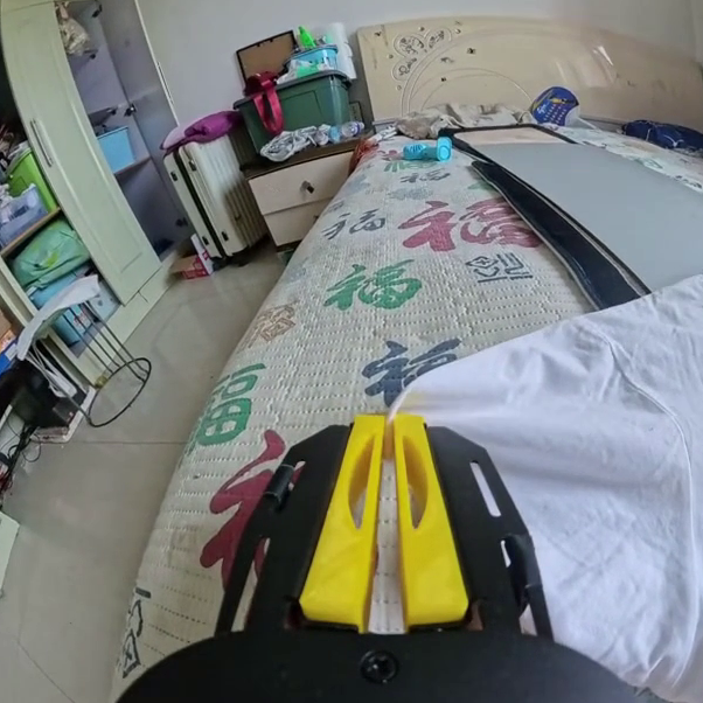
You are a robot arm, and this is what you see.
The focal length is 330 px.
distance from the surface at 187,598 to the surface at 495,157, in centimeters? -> 142.6 centimeters.
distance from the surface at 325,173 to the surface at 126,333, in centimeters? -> 200.1 centimeters.
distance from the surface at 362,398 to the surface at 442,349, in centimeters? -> 11.0 centimeters.
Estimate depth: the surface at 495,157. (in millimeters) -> 1046 millimeters.
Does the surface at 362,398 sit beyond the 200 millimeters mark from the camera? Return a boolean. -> True
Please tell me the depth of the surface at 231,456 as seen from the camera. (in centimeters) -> 32.9 centimeters.
